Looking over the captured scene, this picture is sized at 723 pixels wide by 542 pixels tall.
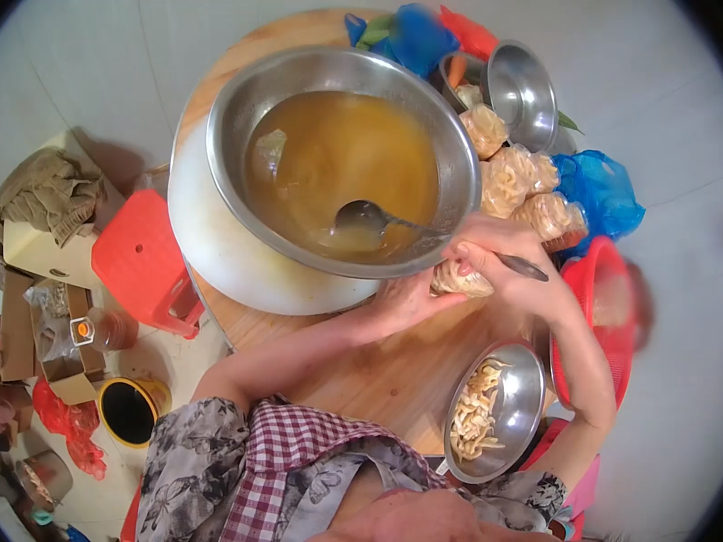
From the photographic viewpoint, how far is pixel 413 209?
0.436 meters

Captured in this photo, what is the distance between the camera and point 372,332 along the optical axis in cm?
36.4

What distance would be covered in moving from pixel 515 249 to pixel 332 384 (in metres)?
0.317

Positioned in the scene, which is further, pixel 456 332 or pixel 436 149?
pixel 456 332

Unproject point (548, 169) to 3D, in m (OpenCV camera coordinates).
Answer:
(0.407, -0.220, 0.474)

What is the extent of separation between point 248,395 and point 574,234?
71.1cm

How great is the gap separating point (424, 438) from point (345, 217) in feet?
1.308

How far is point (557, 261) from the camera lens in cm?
63.2

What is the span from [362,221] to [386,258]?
61mm

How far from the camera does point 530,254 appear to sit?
0.199m

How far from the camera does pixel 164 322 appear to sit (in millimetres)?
607

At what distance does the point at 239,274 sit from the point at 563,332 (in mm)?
396

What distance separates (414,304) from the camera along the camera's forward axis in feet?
1.205

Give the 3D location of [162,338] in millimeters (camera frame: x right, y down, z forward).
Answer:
(-799, 271, 890)

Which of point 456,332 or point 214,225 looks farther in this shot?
point 456,332

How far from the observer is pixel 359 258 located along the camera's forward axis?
381mm

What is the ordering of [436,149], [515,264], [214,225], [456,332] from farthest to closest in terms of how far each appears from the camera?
1. [456,332]
2. [436,149]
3. [214,225]
4. [515,264]

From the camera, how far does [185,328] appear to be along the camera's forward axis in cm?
80.0

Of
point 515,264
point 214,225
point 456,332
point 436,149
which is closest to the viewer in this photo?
point 515,264

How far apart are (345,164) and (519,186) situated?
0.989ft

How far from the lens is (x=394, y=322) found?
14.58 inches

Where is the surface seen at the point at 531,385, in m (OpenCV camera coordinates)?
(0.361, 0.237, 0.471)
